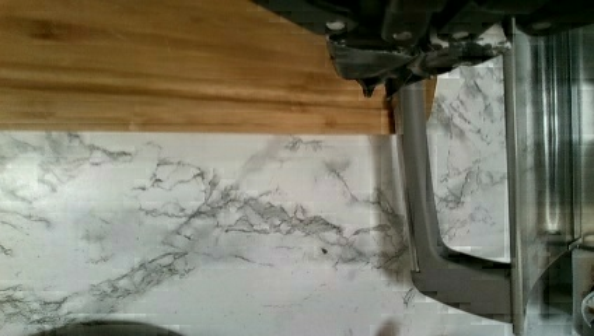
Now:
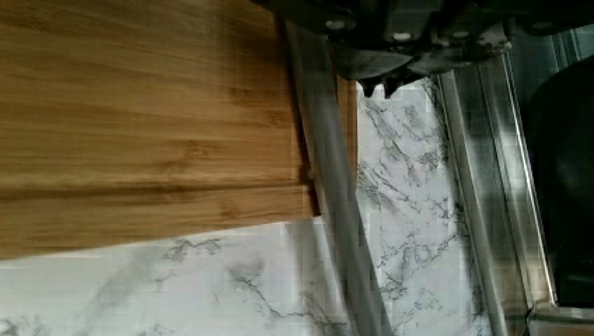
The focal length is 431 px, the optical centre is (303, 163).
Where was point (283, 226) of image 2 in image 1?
[367, 138]
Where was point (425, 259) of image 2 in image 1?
[486, 183]
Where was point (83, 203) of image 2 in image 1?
[245, 106]
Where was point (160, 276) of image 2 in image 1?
[282, 158]
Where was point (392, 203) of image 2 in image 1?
[464, 133]
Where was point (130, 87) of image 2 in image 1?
[275, 33]
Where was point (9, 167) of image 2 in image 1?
[209, 81]
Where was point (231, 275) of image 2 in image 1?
[327, 166]
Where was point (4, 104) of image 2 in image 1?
[208, 43]
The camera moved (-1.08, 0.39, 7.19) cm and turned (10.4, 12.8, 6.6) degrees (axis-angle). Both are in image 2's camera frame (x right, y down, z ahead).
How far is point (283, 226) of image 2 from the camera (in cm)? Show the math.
Match in image 1: (367, 138)
Lens distortion: small
Corrected for the turn = (367, 138) rotated by (-10.4, -12.8, -6.6) degrees = (271, 215)
Parallax in x = 271 - 283 = -12 px
Pixels from centre = 271 - 303 = -32 px
Depth = (focal length * move right - pixels from centre * move ahead) / parallax = (431 * (-1.08) - (-32) * 7.19) / (-12) = (-465.48 - (-230.08)) / (-12) = -235.4 / (-12) = 19.6 cm
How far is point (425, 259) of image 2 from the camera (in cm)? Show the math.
Match in image 1: (486, 183)
Lens distortion: small
Corrected for the turn = (486, 183) rotated by (-10.4, -12.8, -6.6) degrees = (388, 244)
Parallax in x = 388 - 425 = -37 px
Pixels from centre = 388 - 303 = 85 px
Depth = (focal length * move right - pixels from centre * move ahead) / parallax = (431 * (-1.08) - 85 * 7.19) / (-37) = (-465.48 - 611.15) / (-37) = -1076.63 / (-37) = 29.1 cm
